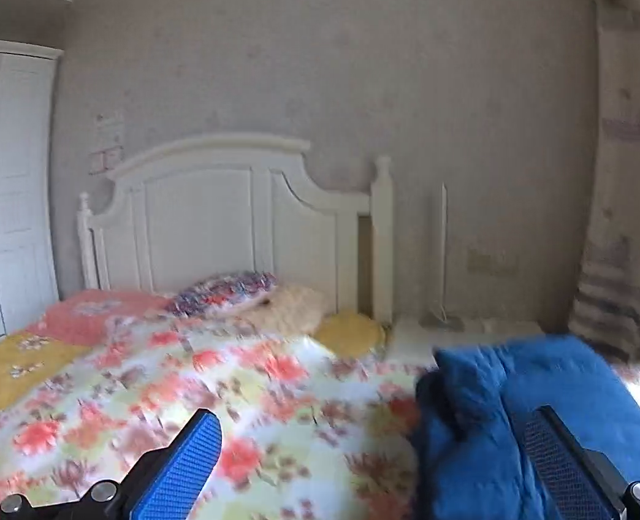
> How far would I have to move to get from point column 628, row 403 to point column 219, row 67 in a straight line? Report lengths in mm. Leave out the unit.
1653
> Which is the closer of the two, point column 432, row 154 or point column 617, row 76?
point column 617, row 76
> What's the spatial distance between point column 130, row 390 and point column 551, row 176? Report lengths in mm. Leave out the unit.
1321
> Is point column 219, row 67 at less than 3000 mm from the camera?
yes
